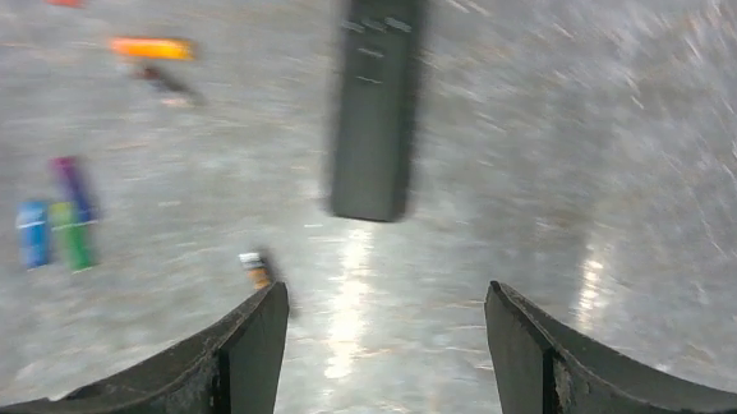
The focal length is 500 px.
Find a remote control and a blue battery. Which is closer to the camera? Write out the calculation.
Remote control: at (382, 27), depth ≈ 24.9 cm
Blue battery: at (32, 214), depth ≈ 31.6 cm
Comparison: 24.9 < 31.6
Closer to the camera: remote control
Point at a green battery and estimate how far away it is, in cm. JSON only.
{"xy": [69, 231], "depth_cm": 30.3}
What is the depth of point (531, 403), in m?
0.103
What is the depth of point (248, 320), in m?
0.114
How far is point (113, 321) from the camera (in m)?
0.309
